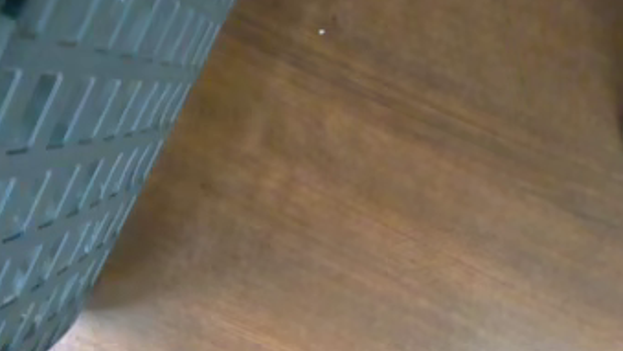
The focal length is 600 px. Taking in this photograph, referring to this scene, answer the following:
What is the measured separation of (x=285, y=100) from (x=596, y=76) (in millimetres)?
199

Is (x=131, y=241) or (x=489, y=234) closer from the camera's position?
(x=489, y=234)

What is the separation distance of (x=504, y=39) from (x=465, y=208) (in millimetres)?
111

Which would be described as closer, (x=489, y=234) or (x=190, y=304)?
(x=489, y=234)

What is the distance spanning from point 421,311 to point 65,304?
216mm

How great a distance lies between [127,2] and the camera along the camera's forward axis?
21.1 centimetres

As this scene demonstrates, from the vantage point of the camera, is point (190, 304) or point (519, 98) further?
point (190, 304)

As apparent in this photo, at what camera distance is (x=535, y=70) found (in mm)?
369

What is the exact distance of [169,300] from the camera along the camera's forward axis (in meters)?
0.41

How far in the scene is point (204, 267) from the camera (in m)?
0.41

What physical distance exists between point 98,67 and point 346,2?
203mm

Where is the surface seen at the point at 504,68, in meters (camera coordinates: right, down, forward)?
(0.123, -0.068, 0.371)

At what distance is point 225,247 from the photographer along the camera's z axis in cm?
40.5

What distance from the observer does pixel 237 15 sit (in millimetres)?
391

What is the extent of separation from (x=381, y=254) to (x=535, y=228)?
103 millimetres

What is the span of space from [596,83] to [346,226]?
0.19 metres

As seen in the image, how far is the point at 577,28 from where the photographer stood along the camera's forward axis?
1.191 feet

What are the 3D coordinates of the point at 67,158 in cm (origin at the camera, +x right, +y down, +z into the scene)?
(-8.9, -0.6, 23.4)

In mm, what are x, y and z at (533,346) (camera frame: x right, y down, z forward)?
(150, 116, 383)

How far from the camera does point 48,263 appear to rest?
28.2 centimetres

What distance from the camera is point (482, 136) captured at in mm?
377
